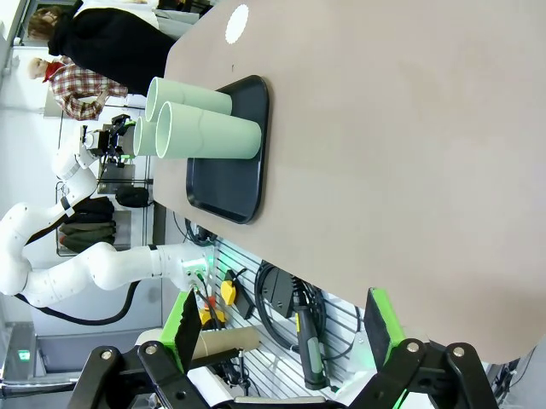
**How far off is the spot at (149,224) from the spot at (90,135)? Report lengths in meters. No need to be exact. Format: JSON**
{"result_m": 3.8}

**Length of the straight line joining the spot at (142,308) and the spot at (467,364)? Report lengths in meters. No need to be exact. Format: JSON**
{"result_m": 4.9}

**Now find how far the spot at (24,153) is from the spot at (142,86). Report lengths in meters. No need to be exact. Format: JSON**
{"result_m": 2.7}

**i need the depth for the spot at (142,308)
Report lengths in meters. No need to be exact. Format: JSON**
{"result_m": 4.3}

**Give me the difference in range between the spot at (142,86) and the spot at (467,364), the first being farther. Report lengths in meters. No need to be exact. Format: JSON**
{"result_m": 1.6}

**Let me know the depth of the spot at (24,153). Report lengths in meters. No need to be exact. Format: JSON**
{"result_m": 3.0}

